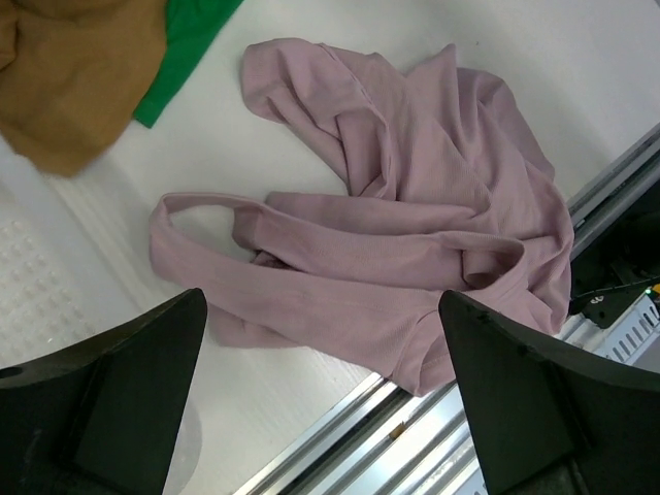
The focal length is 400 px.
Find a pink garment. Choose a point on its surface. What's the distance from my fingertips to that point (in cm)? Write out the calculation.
Where the fingertips would meet: at (326, 303), depth ≈ 14.9 cm
Pink garment: at (455, 206), depth ≈ 35.5 cm
Ahead = object depth − fingertip depth = 35.5 − 14.9 = 20.6 cm
Right of the fingertips ≈ 11.1 cm
Down from the fingertips ≈ -5.9 cm
Total distance = √(ahead² + right² + down²) = √(20.6² + 11.1² + (-5.9)²) = 24.1 cm
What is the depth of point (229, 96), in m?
0.355
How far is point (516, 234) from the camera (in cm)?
37.1
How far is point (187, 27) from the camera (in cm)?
34.6
